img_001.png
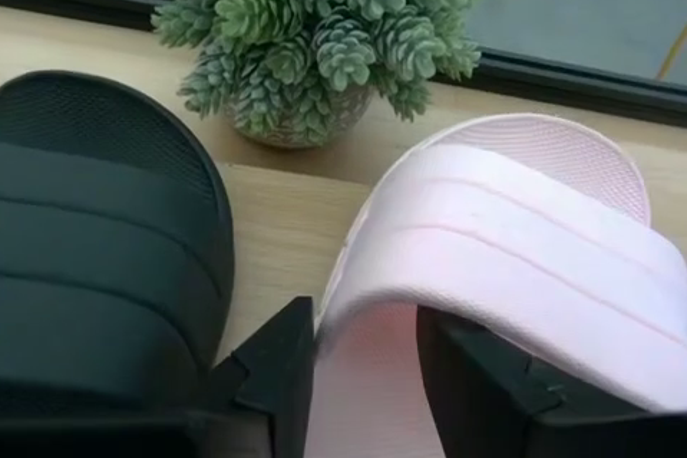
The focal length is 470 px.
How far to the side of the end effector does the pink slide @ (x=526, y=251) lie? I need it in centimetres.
Something like 3.4cm right.
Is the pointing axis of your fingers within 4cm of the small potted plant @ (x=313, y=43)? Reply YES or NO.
NO.
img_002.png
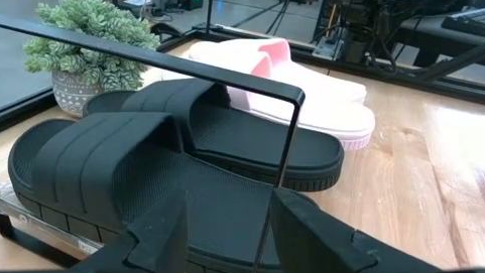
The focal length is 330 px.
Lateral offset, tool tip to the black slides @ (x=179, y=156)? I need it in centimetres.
Best guess: 2.8cm left.
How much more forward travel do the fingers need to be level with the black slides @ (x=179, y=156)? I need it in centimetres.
Estimated 13.6cm.
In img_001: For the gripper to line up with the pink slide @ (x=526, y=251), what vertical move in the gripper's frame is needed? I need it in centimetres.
A correction of 1.8cm up.
